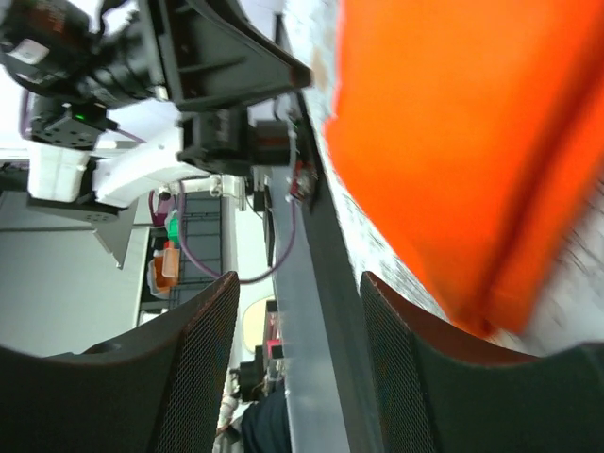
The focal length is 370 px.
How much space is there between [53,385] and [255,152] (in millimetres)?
430

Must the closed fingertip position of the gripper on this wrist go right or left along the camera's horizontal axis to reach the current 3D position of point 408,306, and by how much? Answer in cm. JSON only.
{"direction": "right", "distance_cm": 3.1}

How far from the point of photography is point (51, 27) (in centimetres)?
25.7

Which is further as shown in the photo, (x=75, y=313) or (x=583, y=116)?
(x=75, y=313)

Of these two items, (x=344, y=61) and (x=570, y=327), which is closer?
(x=570, y=327)

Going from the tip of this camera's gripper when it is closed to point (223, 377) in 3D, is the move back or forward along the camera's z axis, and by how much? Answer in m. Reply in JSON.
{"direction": "back", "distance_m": 0.032}

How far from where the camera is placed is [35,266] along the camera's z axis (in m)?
2.565

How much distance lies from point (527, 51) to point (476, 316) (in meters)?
0.090

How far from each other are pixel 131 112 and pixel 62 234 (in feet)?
8.038

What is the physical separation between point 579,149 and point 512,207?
0.88 inches

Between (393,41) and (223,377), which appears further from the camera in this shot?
(393,41)

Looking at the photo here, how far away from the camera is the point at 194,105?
0.263 m

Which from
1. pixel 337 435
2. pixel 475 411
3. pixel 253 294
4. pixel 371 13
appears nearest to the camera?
pixel 475 411

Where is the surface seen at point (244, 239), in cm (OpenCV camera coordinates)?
(-37.5, 5.6, 242.5)

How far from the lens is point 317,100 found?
40.6cm

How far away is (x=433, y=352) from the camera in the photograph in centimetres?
6.9

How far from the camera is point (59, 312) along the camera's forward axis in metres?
2.419

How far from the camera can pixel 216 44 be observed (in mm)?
246

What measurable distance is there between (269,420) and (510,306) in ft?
2.997

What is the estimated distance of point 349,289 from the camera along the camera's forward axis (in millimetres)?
318

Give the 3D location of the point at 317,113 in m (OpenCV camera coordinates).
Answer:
(0.017, -0.129, 0.408)

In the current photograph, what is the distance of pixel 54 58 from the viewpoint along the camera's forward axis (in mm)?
272

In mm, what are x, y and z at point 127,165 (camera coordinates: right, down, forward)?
(-236, -88, 498)

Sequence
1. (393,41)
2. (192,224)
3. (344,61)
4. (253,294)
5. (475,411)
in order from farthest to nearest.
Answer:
(192,224) > (253,294) > (344,61) > (393,41) > (475,411)

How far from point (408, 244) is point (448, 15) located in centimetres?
9.1

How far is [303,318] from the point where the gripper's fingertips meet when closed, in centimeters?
40.4

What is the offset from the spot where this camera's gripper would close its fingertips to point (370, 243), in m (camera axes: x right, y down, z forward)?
(0.050, -0.010, 0.118)
